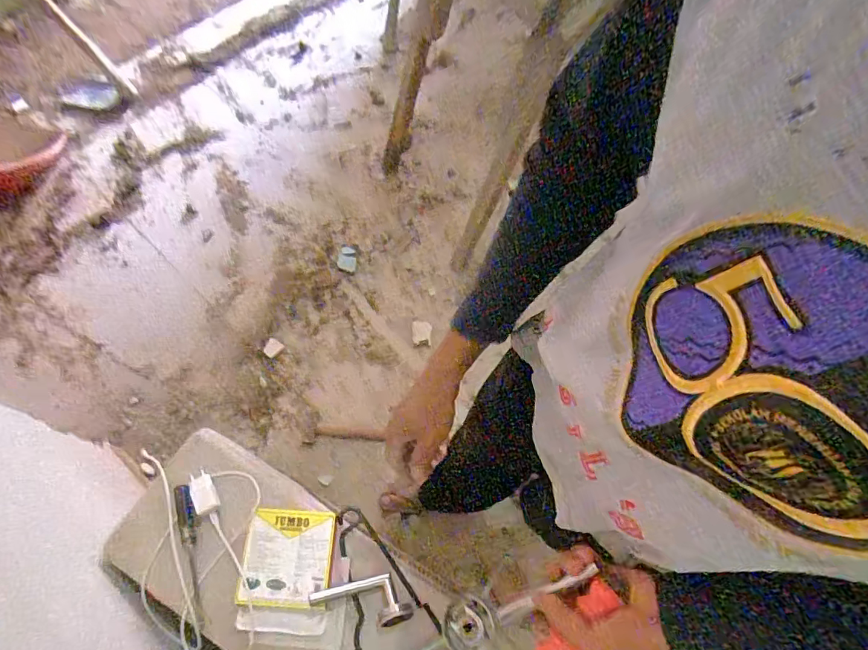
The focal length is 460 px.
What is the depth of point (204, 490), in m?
0.740
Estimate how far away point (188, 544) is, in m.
0.706
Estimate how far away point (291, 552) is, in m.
0.705
